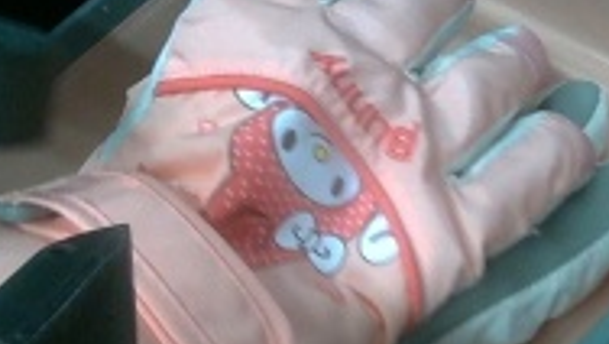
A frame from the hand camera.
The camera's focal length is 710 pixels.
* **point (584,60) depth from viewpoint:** 26 cm
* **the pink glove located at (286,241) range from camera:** 15 cm
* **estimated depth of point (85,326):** 8 cm
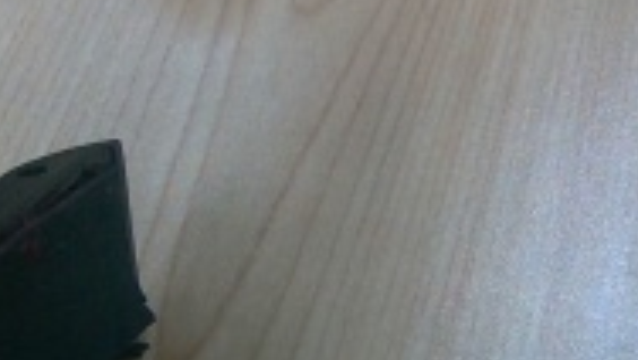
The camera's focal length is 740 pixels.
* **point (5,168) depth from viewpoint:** 11 cm
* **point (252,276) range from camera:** 10 cm
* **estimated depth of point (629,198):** 11 cm
